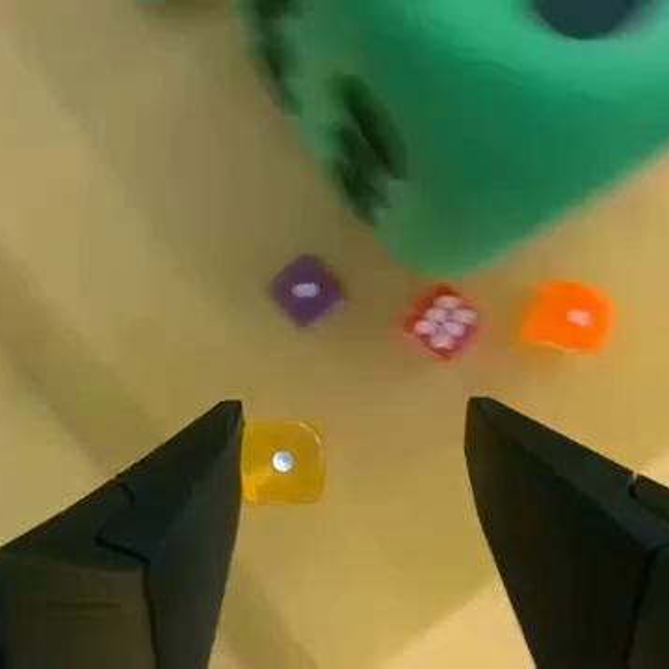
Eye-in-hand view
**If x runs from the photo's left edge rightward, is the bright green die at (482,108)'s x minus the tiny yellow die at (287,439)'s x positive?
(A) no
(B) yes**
B

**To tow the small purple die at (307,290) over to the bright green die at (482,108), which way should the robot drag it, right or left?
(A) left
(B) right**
B

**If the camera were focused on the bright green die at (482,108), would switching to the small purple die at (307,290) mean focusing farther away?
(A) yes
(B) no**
A

